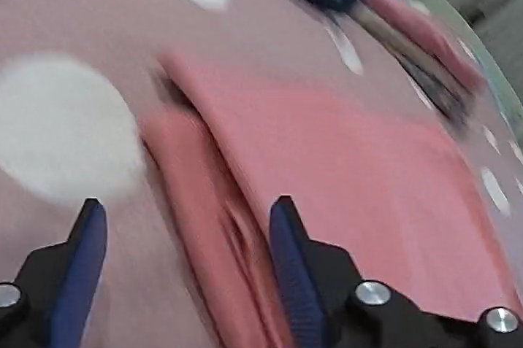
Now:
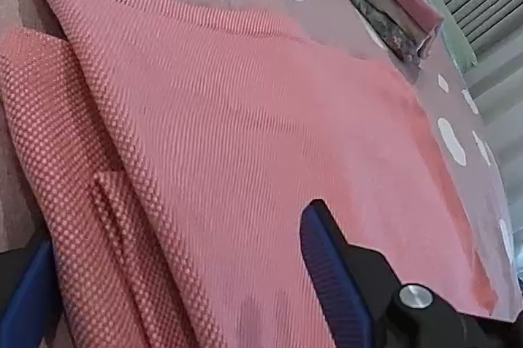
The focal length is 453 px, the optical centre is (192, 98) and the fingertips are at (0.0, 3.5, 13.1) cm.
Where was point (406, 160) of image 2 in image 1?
[450, 210]
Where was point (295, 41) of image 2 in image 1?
[355, 112]
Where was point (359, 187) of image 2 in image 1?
[406, 233]
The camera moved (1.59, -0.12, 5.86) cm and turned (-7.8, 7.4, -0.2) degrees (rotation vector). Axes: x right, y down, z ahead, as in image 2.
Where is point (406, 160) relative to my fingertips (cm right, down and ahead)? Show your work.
Same point in image 1: (450, 210)
Lens distortion: too large to triangulate
Estimated depth ≈ 31.8 cm
Right of the camera ≈ 16.5 cm
Down from the camera ≈ 4.8 cm
Offset = (right, down, depth) - fingertips = (16.5, 4.8, 31.8) - (0.0, 3.5, 13.1) = (16.5, 1.3, 18.7) cm
Would closing now pinch that exact spot? no
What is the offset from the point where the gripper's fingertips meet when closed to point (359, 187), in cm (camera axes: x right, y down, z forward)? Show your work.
Same point in image 1: (406, 233)
Lens distortion: too large to triangulate
Estimated depth ≈ 22.5 cm
Right of the camera ≈ 8.8 cm
Down from the camera ≈ 4.7 cm
Offset = (right, down, depth) - fingertips = (8.8, 4.7, 22.5) - (0.0, 3.5, 13.1) = (8.8, 1.2, 9.4) cm
Would closing now pinch that exact spot? no
